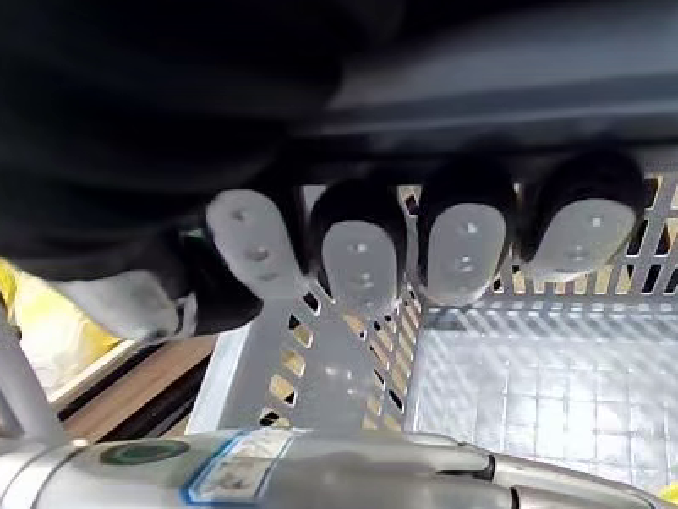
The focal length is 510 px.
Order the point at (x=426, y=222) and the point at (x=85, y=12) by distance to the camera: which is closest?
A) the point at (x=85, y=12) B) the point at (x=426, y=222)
A) the point at (x=85, y=12)
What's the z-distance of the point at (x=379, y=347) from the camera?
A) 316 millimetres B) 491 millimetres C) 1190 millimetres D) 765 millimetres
A) 316 millimetres
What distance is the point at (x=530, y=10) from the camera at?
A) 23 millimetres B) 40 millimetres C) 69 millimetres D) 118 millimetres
C) 69 millimetres
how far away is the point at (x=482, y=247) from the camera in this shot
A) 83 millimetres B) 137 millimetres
A) 83 millimetres
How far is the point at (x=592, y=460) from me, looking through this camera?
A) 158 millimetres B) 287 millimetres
B) 287 millimetres
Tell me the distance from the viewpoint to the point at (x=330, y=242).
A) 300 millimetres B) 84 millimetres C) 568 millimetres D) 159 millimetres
B) 84 millimetres
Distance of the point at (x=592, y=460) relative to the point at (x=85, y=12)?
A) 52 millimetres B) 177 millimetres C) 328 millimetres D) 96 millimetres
C) 328 millimetres
